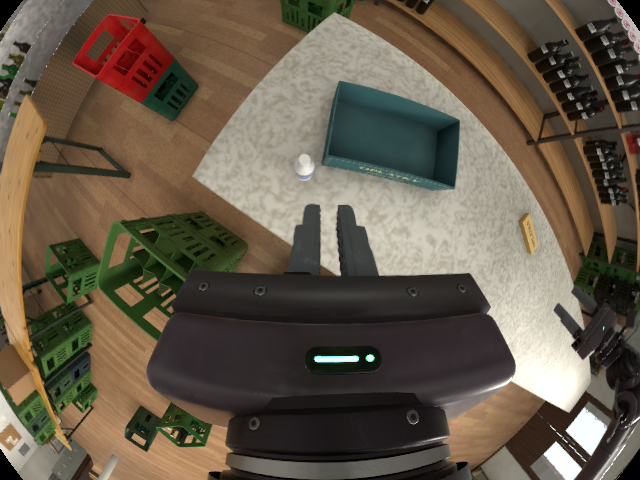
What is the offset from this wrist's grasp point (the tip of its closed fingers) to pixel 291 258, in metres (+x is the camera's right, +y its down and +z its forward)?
(-0.019, 0.025, -0.057)

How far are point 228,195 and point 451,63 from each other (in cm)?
174.7

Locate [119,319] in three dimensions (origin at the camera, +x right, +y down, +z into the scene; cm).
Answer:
(-153.2, 60.7, 121.1)

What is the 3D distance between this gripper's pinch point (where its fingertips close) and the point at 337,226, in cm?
1.5

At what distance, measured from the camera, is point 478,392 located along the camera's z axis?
4.2 cm

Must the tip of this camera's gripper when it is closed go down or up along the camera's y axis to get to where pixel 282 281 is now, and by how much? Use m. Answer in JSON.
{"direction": "down", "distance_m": 0.030}

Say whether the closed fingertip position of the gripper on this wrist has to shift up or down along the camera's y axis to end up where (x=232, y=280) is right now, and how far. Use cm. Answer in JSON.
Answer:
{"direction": "down", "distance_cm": 3.0}

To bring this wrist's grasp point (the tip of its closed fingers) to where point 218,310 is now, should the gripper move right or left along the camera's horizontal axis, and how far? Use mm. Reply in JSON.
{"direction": "left", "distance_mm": 37}

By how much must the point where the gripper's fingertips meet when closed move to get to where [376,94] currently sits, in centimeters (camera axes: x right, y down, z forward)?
(9.3, -23.7, 17.5)

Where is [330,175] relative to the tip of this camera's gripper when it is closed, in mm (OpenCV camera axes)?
(14, -106, 261)

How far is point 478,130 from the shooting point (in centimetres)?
42.8

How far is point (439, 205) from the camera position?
44.9 cm

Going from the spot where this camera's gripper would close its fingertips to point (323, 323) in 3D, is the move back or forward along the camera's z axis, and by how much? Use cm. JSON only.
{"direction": "back", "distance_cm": 9.9}

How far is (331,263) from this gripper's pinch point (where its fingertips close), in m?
0.29

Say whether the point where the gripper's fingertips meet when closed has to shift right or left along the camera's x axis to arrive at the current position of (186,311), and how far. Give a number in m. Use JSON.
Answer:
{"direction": "left", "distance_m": 0.049}

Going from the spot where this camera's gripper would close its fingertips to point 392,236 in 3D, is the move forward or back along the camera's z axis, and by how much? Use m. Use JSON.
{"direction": "forward", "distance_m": 0.289}

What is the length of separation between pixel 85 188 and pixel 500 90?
3094 mm

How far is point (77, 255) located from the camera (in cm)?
96.5

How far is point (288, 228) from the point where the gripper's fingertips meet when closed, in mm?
279

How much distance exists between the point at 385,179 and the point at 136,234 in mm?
689
